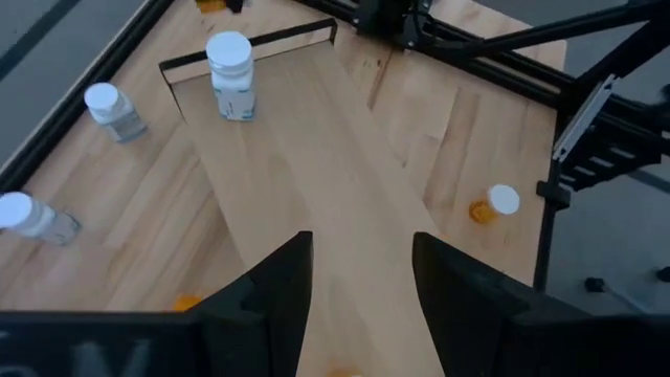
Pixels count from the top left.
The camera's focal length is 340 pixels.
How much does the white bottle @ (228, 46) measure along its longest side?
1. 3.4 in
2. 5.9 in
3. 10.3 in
1

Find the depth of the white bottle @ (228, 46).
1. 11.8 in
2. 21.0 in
1

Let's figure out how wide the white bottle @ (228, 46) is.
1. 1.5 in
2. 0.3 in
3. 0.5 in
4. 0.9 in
1

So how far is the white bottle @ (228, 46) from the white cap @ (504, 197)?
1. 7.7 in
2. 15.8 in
2

